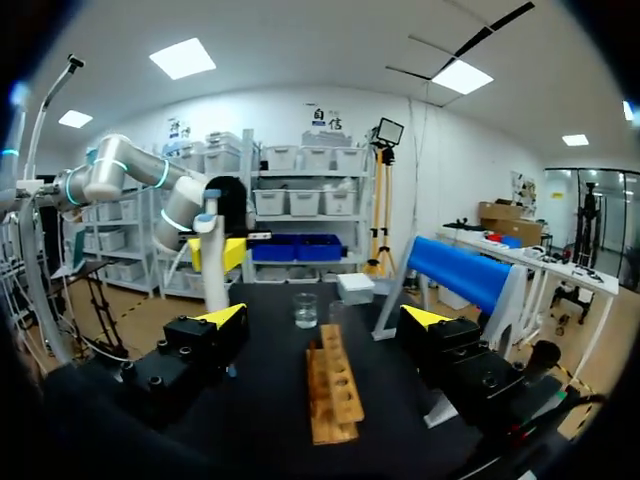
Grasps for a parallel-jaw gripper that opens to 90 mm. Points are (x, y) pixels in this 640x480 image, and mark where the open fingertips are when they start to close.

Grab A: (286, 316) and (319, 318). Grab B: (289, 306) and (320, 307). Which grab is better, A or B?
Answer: B

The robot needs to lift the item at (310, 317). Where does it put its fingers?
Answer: [[289, 307], [320, 307]]

